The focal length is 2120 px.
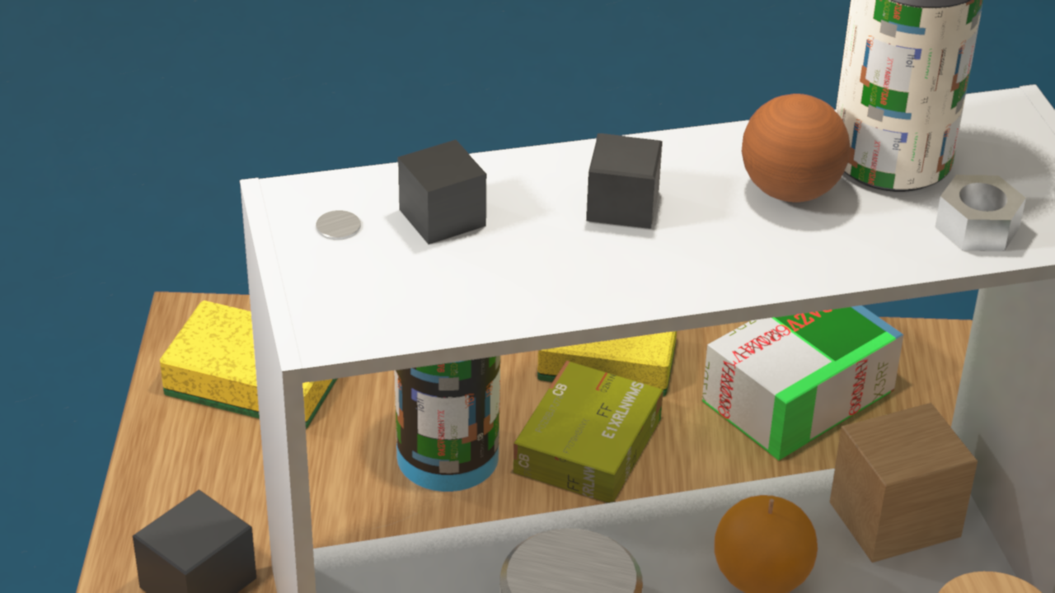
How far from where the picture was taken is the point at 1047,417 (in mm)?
1235

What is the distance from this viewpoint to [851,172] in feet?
3.72

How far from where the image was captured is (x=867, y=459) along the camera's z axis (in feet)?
4.23

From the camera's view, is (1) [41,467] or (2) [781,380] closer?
(2) [781,380]

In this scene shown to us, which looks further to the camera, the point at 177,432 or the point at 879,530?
the point at 177,432

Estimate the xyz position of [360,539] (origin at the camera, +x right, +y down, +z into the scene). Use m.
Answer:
(-0.105, 0.153, 1.337)

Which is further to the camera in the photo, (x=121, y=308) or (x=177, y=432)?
(x=121, y=308)

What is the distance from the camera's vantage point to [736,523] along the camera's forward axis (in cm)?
126.8

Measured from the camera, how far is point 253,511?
1354 mm

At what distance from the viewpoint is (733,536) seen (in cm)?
126.5

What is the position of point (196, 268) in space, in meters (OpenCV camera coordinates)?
(-0.399, -0.034, 2.557)

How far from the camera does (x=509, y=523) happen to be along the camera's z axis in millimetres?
1336

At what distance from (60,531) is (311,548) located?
1.19 m

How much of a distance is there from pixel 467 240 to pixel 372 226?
0.05m

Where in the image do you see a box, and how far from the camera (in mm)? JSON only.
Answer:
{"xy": [588, 431], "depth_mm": 1376}

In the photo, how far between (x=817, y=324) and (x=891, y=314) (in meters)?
1.12

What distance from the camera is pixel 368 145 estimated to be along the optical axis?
276.0 cm

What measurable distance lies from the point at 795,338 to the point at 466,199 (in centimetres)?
40.0
